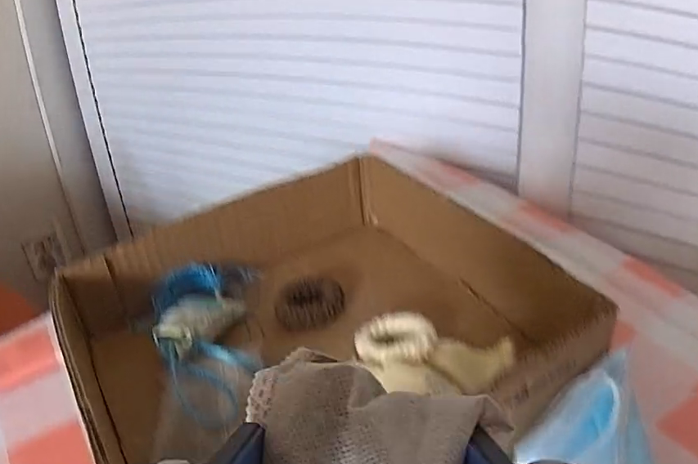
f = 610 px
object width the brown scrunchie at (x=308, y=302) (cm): 4.4
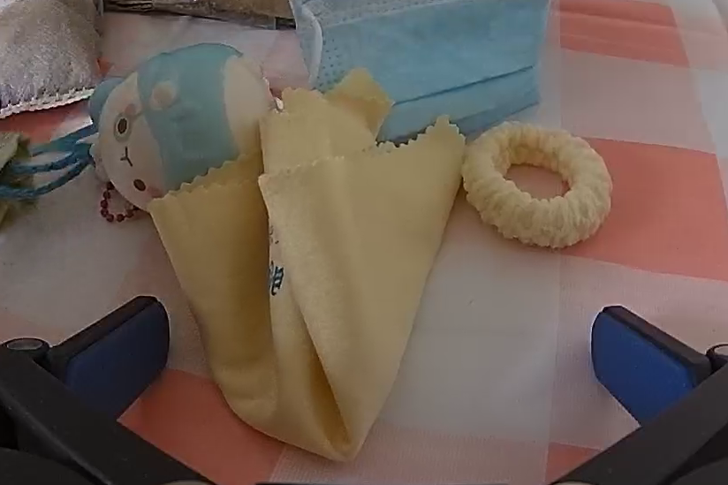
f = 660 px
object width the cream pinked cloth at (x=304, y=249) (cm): 6.6
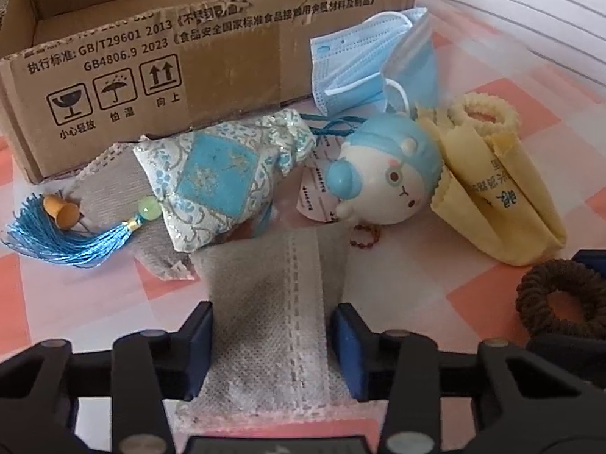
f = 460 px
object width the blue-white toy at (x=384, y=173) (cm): 5.2
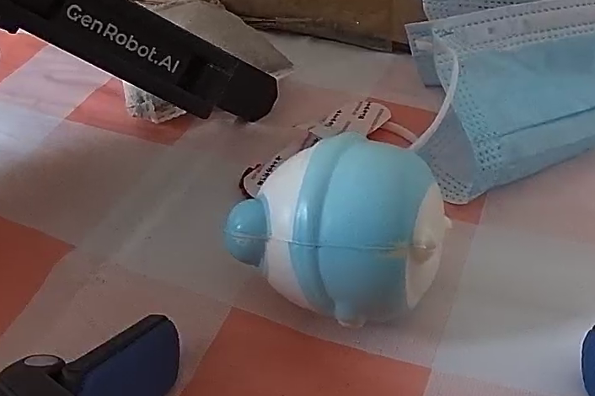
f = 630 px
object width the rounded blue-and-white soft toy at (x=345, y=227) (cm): 4.5
